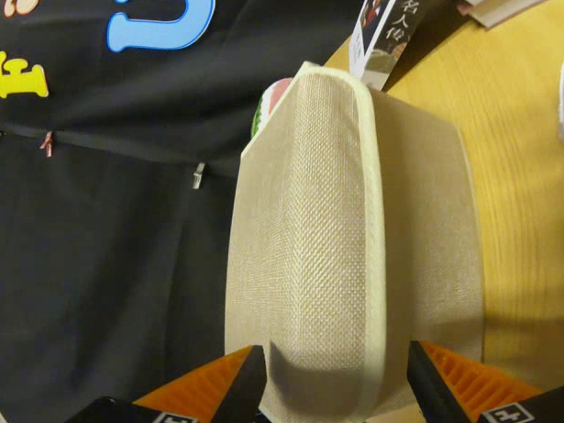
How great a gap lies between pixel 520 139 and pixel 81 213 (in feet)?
4.271

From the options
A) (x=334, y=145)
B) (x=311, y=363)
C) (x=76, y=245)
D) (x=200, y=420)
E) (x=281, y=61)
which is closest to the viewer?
(x=200, y=420)

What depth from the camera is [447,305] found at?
0.184 metres

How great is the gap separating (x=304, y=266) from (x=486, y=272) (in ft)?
0.603

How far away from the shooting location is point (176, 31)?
62.6 cm

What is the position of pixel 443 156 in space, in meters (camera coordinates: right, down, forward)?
(0.138, -0.057, 0.230)

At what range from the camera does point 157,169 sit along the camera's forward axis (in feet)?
3.728

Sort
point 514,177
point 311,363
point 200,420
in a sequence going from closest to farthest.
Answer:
point 200,420 → point 311,363 → point 514,177

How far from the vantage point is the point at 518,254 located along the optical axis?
0.188m

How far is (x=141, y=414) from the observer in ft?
0.223

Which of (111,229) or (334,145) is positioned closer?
(334,145)

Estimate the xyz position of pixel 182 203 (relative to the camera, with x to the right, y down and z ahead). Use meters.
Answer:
(-0.386, -0.040, 1.127)

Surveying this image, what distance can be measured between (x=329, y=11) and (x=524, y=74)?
0.557 m

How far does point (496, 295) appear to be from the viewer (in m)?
0.201

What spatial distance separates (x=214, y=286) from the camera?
41.89 inches

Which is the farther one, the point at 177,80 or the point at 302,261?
the point at 177,80

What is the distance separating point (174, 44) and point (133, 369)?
1.233 meters

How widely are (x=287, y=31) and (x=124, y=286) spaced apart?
1074 mm

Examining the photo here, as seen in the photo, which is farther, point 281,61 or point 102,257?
point 102,257

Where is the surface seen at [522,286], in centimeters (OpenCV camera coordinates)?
(19.1, 6.9, 17.8)

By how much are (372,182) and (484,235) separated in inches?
6.02

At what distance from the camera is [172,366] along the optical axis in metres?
0.936

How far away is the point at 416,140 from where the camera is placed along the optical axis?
0.217 m
